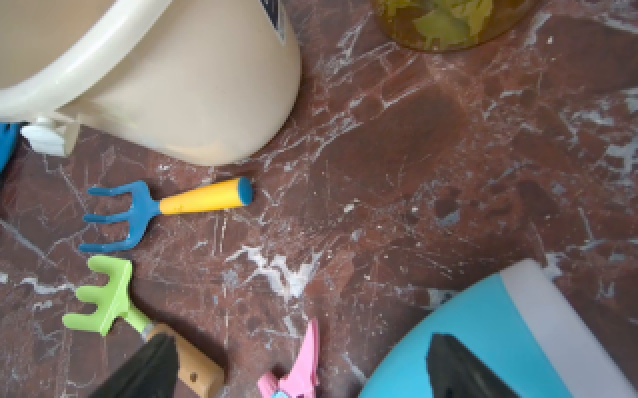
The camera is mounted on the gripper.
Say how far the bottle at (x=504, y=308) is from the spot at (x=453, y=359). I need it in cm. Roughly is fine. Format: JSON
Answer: {"estimate_cm": 8}
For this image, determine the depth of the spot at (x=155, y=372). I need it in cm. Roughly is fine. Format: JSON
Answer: {"estimate_cm": 8}
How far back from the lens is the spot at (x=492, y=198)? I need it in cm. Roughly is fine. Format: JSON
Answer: {"estimate_cm": 23}
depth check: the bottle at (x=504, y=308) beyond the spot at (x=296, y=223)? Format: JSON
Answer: {"estimate": false}
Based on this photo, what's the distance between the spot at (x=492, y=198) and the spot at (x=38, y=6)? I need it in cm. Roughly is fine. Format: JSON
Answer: {"estimate_cm": 38}
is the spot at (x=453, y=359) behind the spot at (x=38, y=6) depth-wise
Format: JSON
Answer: {"estimate": false}
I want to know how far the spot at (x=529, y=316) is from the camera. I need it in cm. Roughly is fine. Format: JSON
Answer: {"estimate_cm": 14}
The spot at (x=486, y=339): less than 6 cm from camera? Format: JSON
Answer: {"estimate": false}
